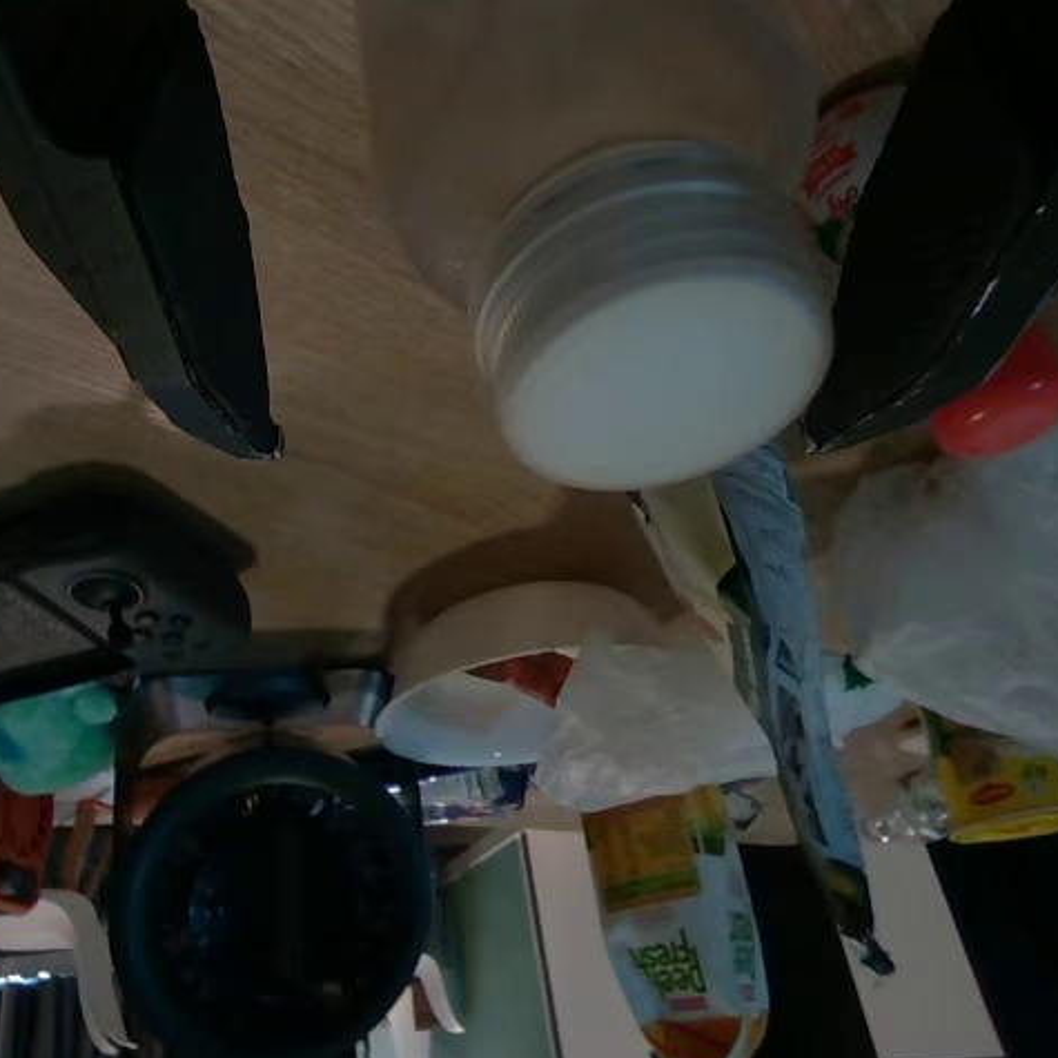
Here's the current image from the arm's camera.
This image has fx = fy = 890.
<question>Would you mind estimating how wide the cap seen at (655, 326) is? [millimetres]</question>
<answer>It measures about 31 mm.</answer>
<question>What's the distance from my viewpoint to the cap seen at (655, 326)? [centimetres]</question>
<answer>7.7 cm or so.</answer>
